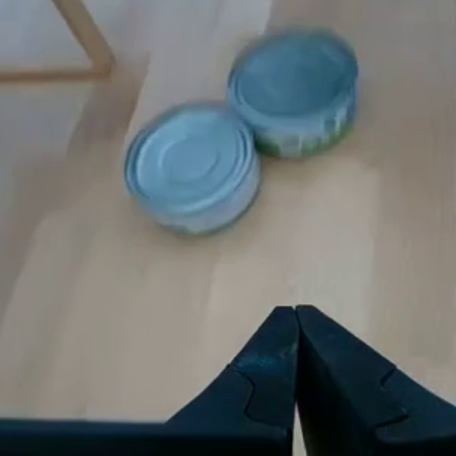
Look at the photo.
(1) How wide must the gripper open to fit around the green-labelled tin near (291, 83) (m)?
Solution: 0.082
